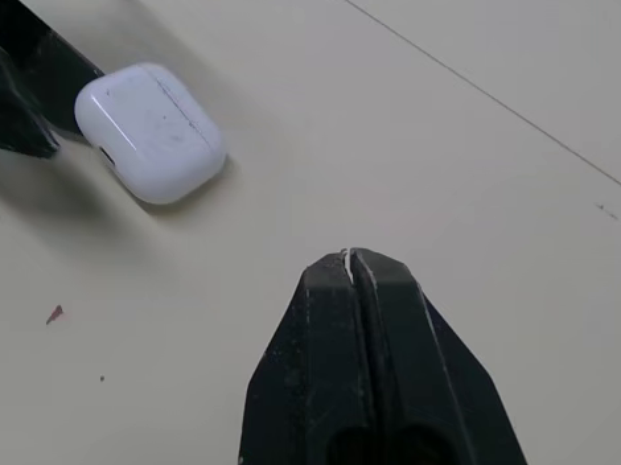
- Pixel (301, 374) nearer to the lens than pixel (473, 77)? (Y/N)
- Y
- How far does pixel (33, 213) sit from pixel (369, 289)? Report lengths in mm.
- About 162 millimeters.
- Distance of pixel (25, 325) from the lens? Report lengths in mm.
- Estimated at 167 millimeters.
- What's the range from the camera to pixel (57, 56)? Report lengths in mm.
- Somewhere near 211 millimeters.
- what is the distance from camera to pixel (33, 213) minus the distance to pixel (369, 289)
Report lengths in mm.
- by 115 millimeters
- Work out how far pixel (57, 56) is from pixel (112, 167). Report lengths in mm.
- They're about 57 millimeters apart.
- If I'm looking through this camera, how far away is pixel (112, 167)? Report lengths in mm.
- About 200 millimeters.
